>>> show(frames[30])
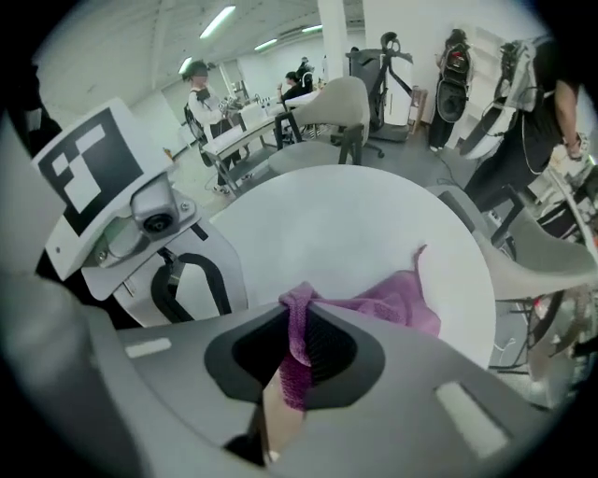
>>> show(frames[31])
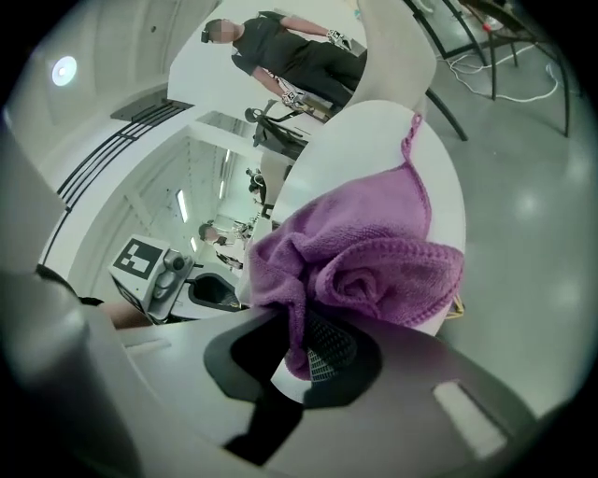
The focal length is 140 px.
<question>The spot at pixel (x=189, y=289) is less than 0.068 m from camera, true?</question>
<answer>No.</answer>
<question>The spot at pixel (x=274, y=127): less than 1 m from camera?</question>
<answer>No.</answer>
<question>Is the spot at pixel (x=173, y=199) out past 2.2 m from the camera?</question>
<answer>Yes.</answer>
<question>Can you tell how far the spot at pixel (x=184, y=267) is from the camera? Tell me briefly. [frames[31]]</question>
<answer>The spot at pixel (x=184, y=267) sits 0.161 m from the camera.</answer>
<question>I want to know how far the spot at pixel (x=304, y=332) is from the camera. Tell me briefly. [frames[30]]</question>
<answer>In camera coordinates, the spot at pixel (x=304, y=332) has a depth of 0.093 m.</answer>
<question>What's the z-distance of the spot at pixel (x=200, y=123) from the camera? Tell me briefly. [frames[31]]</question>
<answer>The spot at pixel (x=200, y=123) lies at roughly 2.095 m from the camera.</answer>
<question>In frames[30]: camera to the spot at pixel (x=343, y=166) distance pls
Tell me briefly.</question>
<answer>The z-distance from the camera to the spot at pixel (x=343, y=166) is 0.248 m.</answer>
